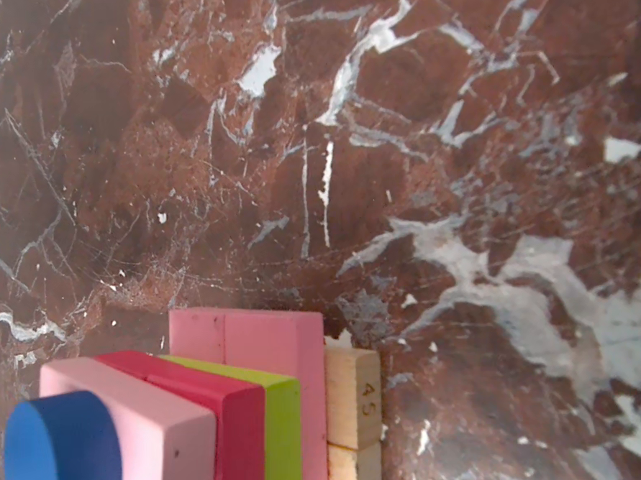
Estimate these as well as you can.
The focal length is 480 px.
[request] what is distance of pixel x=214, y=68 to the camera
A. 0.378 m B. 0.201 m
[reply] B.
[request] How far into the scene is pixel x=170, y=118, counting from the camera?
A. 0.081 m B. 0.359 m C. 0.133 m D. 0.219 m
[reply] D.
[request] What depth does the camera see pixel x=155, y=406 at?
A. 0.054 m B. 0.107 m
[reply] B.
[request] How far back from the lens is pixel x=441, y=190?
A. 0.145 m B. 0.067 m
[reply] A.
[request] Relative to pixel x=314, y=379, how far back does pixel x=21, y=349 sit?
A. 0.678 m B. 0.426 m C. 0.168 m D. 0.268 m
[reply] C.
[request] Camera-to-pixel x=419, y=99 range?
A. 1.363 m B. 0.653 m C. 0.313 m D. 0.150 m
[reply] D.
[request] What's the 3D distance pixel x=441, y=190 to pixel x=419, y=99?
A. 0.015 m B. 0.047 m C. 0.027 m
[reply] C.
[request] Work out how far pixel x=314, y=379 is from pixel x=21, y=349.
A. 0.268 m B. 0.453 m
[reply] A.
